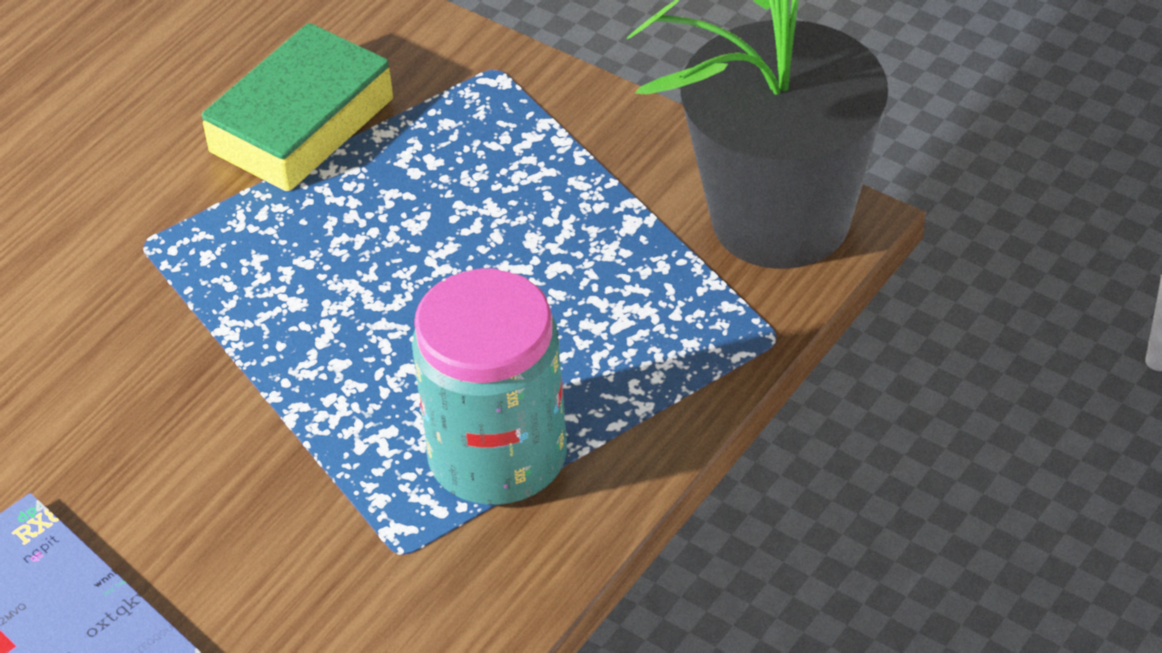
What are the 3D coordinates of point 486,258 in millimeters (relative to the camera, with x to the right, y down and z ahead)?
(-60, -43, 1575)

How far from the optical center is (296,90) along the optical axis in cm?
163.7

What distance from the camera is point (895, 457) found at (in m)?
2.61

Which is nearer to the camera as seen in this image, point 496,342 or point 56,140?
point 496,342

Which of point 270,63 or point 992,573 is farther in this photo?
point 992,573

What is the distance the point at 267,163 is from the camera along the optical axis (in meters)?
1.61

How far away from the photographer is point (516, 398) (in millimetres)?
1371

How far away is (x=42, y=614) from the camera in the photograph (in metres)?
1.39

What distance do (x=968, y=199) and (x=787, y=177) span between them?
4.674ft

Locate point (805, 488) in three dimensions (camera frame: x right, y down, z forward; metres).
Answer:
(0.234, 0.169, 2.591)

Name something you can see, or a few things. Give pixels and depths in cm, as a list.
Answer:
- sponge (298, 106): 162.7 cm

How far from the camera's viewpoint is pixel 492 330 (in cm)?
136.7

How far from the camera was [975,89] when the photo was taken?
298.9cm

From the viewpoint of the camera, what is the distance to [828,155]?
1467 mm

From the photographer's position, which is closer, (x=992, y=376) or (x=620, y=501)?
(x=620, y=501)

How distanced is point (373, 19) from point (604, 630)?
3.026ft

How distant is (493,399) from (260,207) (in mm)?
319

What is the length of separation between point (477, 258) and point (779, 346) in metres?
0.20
